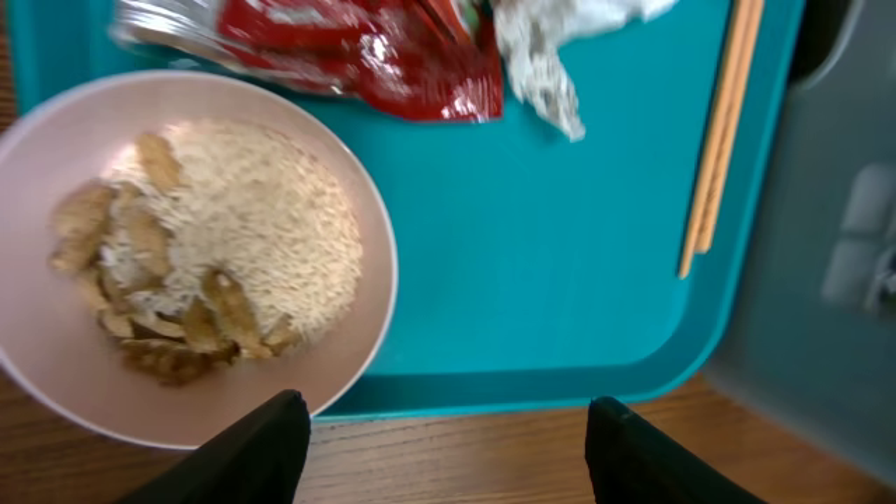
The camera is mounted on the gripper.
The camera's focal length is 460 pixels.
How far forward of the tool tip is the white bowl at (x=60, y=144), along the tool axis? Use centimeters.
6.4 centimeters more.

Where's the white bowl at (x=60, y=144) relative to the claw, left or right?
Going by the photo, left.

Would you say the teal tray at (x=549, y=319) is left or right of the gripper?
Confirmed: right.

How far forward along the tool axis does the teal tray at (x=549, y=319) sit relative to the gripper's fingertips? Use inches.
About 4.7 inches.

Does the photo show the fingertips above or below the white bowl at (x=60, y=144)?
In the photo, the fingertips are below the white bowl at (x=60, y=144).

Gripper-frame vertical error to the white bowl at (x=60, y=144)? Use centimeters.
Move 4.2 centimeters up.

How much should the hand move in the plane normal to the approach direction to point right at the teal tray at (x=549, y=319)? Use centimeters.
Go 5.1 centimeters right and 5.8 centimeters down.

